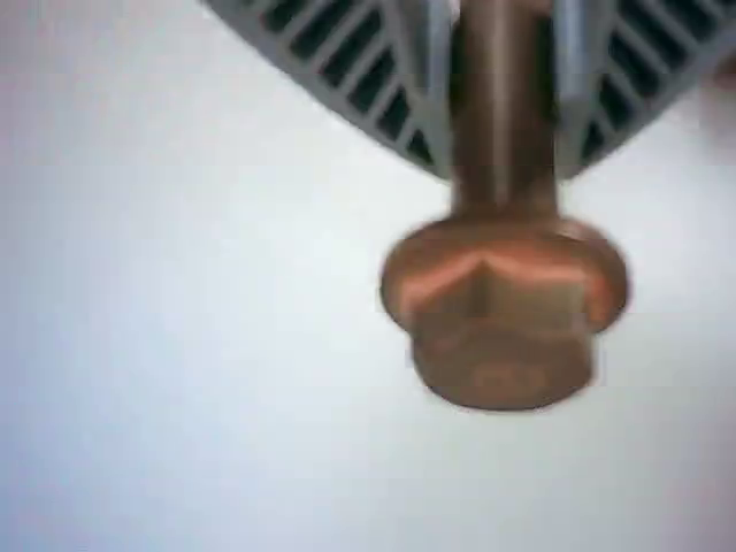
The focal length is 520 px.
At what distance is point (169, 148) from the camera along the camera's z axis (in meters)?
0.132

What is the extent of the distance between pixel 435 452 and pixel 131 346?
0.343 feet

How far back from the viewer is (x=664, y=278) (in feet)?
0.494

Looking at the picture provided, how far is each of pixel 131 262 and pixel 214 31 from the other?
0.066 m

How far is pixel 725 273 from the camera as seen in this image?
5.91 inches

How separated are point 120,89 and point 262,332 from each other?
0.075 m

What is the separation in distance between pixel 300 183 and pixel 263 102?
22 mm

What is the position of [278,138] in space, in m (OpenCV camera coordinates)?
(-0.019, -0.033, 0.131)

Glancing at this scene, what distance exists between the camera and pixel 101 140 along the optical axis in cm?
13.1

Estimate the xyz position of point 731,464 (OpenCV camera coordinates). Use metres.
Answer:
(0.133, 0.069, 0.184)

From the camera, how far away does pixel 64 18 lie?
118 mm

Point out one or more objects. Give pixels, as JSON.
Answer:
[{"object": "copper bolt", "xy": [501, 315]}]

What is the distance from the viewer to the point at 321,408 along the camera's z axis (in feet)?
0.556

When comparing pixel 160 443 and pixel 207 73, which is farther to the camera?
pixel 160 443

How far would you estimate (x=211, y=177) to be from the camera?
0.135m

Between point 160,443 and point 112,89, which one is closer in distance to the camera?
point 112,89

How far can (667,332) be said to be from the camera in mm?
159
